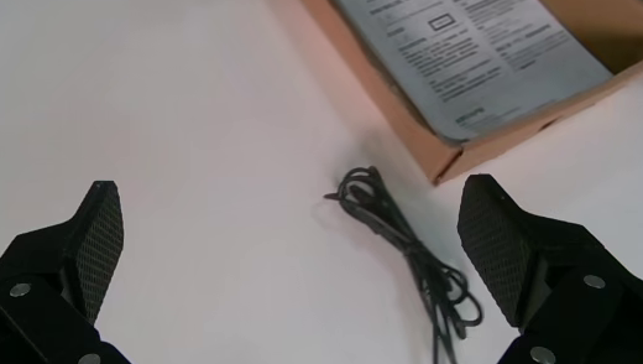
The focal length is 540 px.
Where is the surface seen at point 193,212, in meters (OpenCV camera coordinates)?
(-0.086, 0.020, 0.353)

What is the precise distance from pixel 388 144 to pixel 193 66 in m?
0.16

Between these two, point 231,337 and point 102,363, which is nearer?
point 102,363

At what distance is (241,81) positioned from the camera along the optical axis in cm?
40.0

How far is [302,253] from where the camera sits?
354 mm

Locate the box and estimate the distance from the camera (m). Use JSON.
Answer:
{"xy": [360, 66], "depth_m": 0.395}

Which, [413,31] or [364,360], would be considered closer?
[364,360]

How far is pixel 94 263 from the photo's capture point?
0.12 m

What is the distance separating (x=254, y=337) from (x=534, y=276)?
0.767ft

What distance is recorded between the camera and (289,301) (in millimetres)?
339

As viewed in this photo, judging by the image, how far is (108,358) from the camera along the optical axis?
0.08m

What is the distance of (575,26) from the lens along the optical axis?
456 millimetres

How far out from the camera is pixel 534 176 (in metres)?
0.41

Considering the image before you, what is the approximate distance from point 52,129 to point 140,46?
0.09m

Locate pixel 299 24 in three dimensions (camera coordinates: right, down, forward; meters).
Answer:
(-0.019, -0.127, 0.431)

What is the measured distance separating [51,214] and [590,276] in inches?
12.60

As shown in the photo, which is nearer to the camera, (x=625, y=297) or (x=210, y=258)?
(x=625, y=297)

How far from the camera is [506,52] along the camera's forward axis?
0.44m
